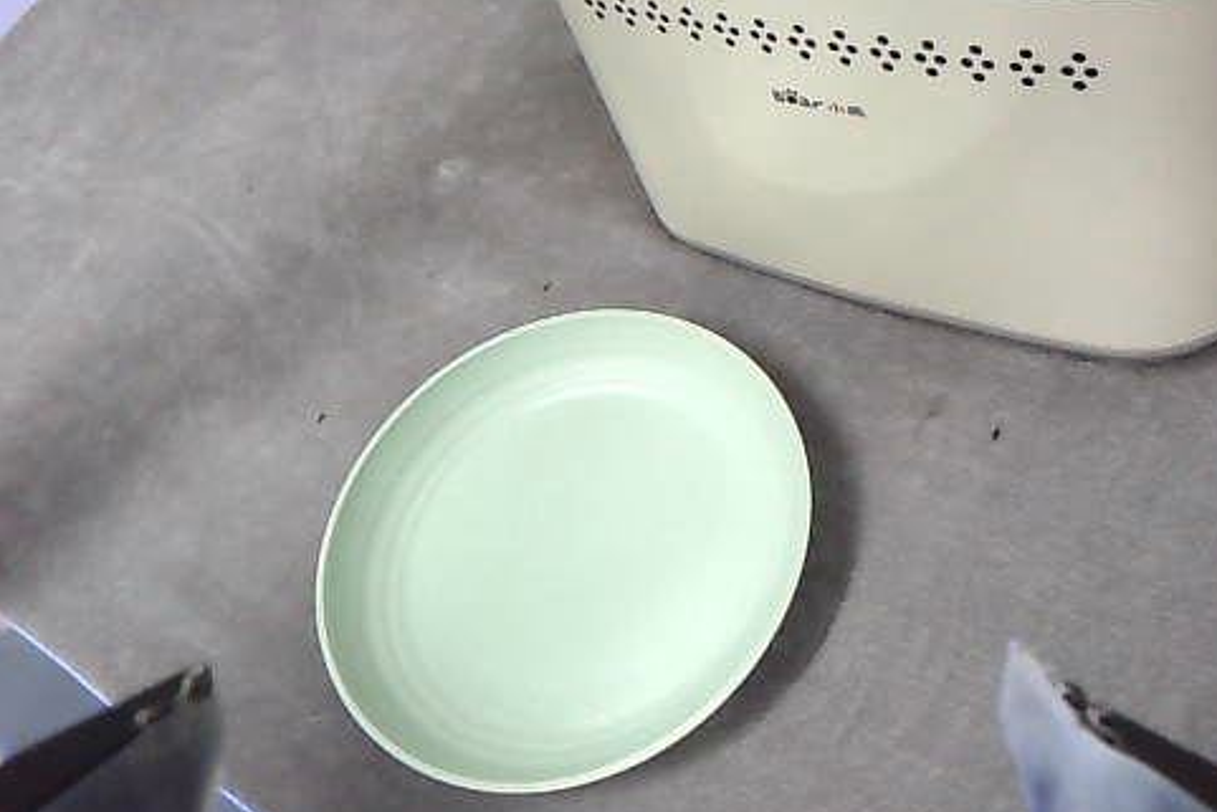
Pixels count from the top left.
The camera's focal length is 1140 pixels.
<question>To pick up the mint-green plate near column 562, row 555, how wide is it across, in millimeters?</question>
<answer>197 mm</answer>
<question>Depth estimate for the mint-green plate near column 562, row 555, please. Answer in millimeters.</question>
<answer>444 mm</answer>
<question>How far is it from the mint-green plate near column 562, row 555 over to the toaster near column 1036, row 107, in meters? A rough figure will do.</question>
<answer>0.23 m</answer>
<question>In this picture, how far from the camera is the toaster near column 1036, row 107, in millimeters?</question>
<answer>312 mm</answer>
